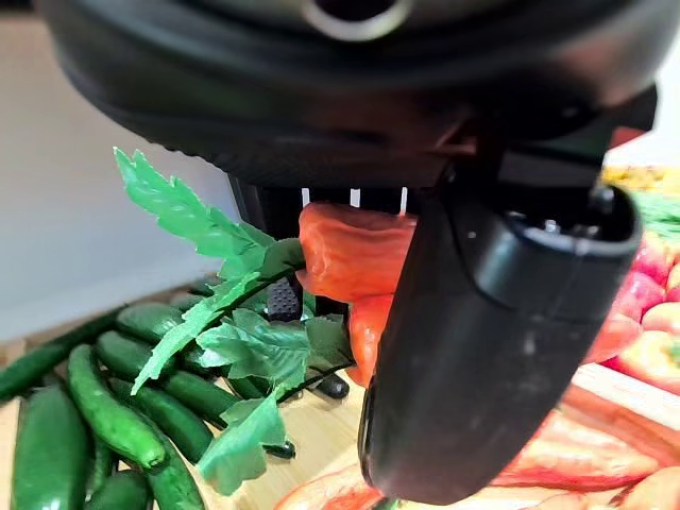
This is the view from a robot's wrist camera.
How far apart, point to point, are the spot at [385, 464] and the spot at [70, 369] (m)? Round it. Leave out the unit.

0.40

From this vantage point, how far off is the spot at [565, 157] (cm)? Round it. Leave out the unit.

5

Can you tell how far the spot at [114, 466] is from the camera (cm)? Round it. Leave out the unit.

26

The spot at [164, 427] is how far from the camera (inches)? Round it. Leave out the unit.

11

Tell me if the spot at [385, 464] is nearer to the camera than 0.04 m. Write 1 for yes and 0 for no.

0

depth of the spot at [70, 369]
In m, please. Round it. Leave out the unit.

0.34

